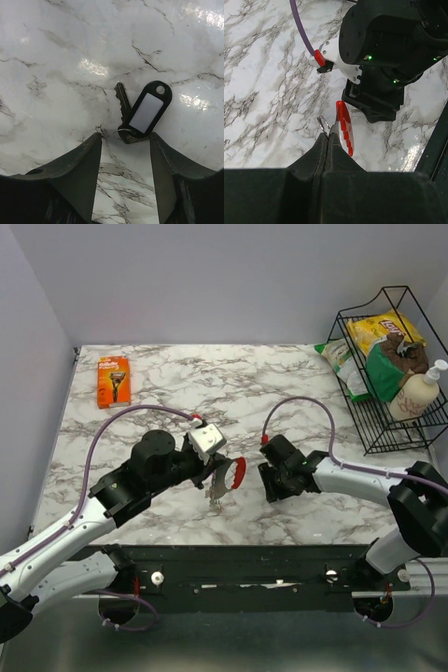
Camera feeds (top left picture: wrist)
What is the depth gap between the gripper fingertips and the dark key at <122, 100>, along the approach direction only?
About 1.6 centimetres.
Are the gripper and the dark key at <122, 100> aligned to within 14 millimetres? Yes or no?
No.
